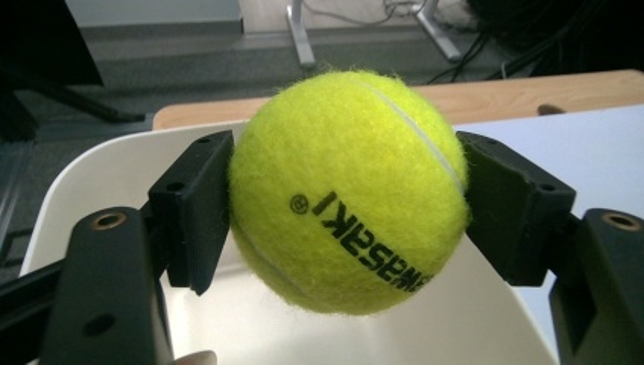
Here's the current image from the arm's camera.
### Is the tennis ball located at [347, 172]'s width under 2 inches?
No.

